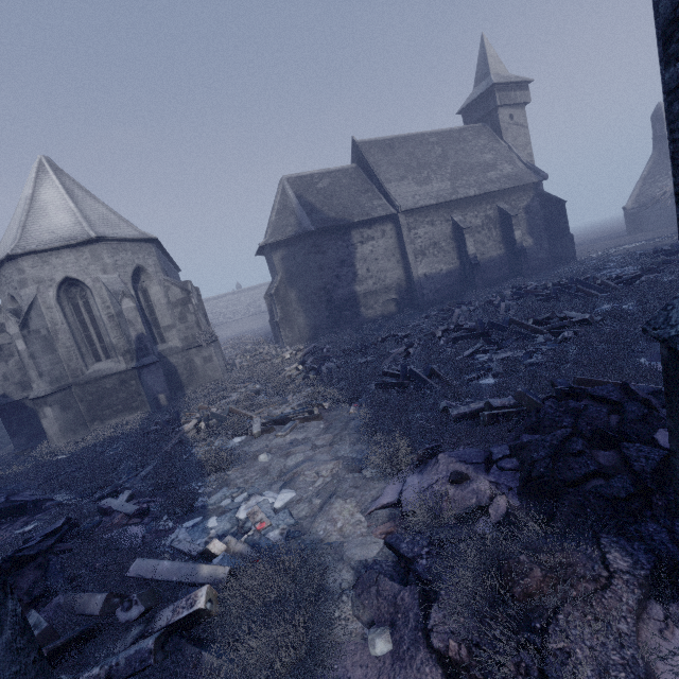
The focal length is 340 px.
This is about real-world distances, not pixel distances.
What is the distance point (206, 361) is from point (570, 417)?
50.6ft

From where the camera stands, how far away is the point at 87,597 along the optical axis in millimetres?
3863

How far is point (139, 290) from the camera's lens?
606 inches

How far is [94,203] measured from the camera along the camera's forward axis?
15219mm

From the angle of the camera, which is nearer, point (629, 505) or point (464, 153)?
point (629, 505)

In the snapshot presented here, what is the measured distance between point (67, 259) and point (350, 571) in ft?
50.6

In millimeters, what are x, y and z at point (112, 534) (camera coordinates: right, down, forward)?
(-3774, 3244, 5656)

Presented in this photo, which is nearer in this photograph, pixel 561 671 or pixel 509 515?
pixel 561 671

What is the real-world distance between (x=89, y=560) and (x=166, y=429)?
628 centimetres

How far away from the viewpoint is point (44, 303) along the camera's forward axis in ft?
42.6

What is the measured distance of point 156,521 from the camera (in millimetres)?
5824

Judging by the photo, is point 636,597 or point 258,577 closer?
point 636,597

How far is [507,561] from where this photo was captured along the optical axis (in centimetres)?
295

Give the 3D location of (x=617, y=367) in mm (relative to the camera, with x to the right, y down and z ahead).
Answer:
(4903, 495, 5977)

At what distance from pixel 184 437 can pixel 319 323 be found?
14.5 meters

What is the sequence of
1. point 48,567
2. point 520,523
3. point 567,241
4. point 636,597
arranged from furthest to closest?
point 567,241 > point 48,567 > point 520,523 > point 636,597

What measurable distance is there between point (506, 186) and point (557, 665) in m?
28.9

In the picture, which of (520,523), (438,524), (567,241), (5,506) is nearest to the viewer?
(520,523)

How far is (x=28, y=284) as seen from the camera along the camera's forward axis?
1286cm

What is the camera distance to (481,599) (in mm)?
2875

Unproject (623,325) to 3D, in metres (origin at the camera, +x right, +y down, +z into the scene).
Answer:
(6.86, -0.35, 8.20)

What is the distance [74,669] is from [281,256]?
21.5 meters

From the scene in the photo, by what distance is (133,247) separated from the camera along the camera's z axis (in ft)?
49.0
